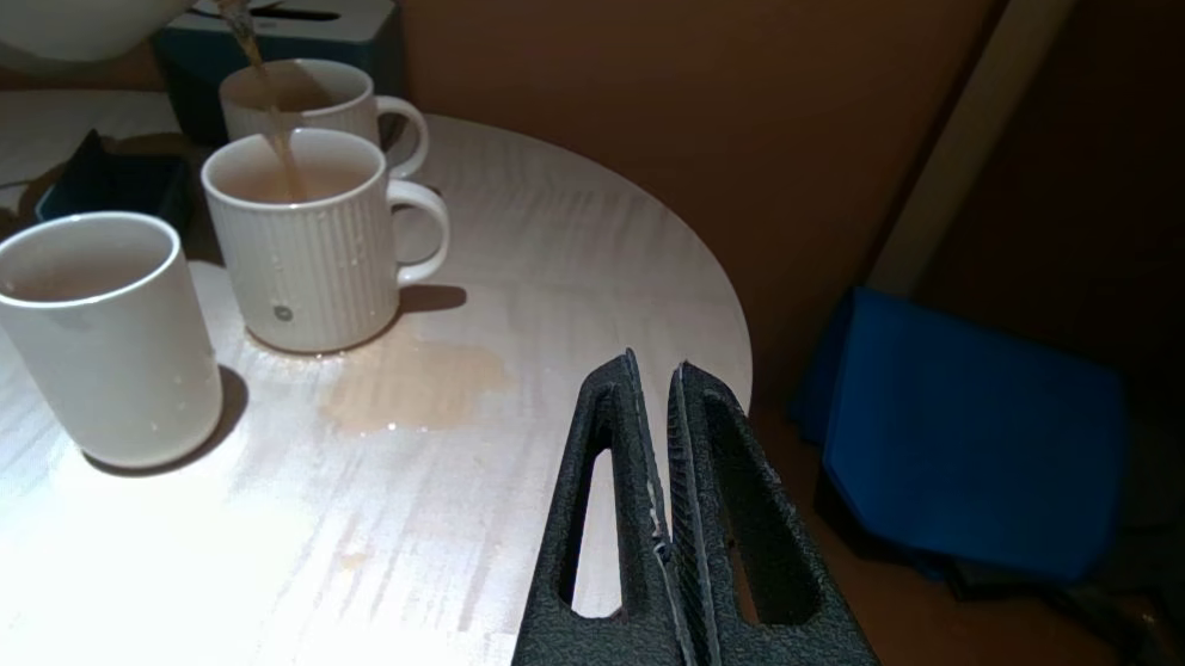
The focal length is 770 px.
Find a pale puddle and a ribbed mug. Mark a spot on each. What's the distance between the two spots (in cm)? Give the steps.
Pale puddle: at (413, 386), depth ~ 41.6 cm
Ribbed mug: at (313, 250), depth ~ 38.6 cm
Gap in the image plane ~ 8.1 cm
Depth gap = 41.6 - 38.6 = 3.0 cm
Total distance = sqrt(gap in the image plane**2 + depth gap**2) = sqrt(8.1**2 + 3.0**2) = 8.6 cm
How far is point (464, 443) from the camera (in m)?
0.385
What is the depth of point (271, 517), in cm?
34.2
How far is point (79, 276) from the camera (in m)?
0.347
